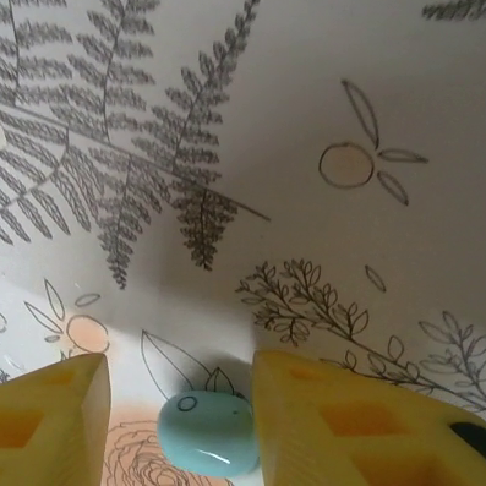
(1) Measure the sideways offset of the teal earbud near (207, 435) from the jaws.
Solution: right 0.2 in
